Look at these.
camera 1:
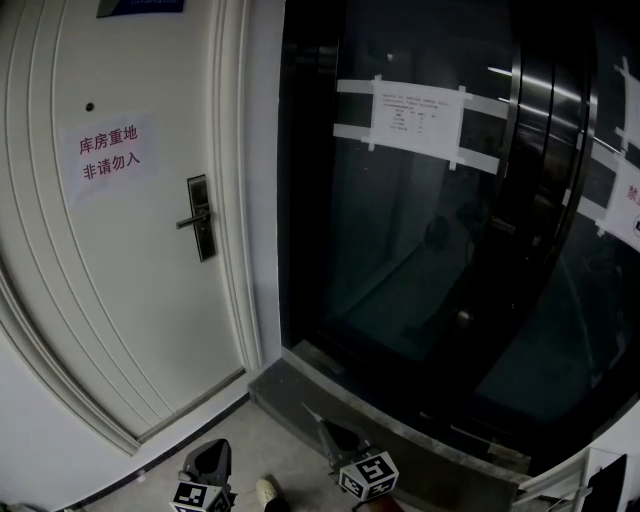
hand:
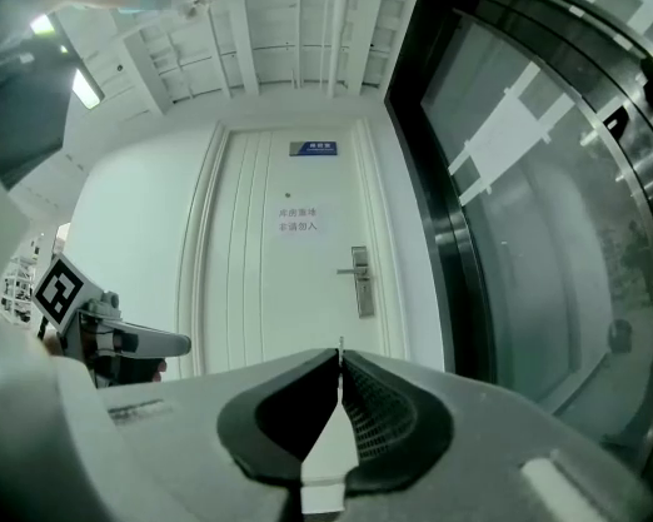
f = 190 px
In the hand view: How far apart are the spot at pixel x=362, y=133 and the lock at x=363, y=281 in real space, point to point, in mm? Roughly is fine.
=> around 924 mm
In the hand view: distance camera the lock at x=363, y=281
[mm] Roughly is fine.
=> around 845 mm
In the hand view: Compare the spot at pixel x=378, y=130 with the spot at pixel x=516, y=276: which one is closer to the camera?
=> the spot at pixel x=516, y=276
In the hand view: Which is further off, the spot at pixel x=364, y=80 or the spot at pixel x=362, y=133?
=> the spot at pixel x=364, y=80
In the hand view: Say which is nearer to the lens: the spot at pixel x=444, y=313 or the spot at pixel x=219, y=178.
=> the spot at pixel x=444, y=313
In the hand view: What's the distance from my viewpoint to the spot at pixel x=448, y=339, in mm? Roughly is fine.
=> around 719 mm
